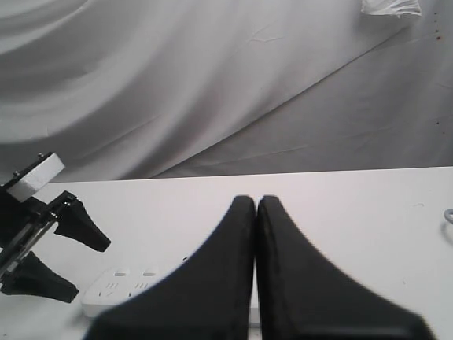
### How far are you from the power strip near (119, 286)? Measure from the fingertips.
(A) 24.2 cm
(B) 41.9 cm
(C) 72.5 cm
B

